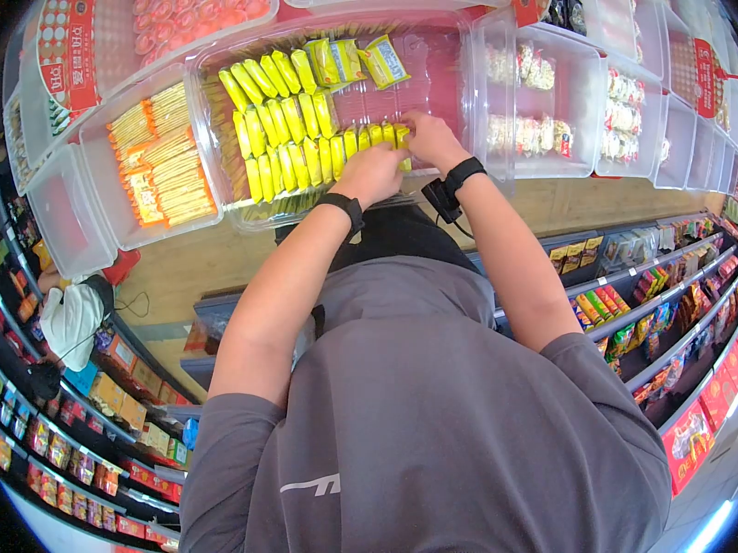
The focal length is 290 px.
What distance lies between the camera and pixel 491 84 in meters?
0.417

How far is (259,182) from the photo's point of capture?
0.497 m

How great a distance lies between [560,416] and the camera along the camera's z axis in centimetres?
16.9

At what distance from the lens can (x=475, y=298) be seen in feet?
1.356

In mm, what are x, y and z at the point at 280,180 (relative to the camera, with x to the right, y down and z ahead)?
(-172, -183, 509)

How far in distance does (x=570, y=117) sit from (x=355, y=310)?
0.707 meters

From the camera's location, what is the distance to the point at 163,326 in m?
1.723

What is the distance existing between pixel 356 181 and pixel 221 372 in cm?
30.8

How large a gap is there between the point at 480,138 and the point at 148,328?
8.037 ft

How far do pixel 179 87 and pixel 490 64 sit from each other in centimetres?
59.2

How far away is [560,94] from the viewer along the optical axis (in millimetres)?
480

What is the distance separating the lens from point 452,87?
474 millimetres

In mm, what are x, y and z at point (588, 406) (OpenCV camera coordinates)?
(182, 112, 168)

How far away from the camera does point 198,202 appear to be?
449mm

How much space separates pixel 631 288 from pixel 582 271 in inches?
20.80

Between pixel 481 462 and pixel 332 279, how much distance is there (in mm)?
322

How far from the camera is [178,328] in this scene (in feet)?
5.629

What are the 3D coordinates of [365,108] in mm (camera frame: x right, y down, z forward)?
(-9, -329, 491)
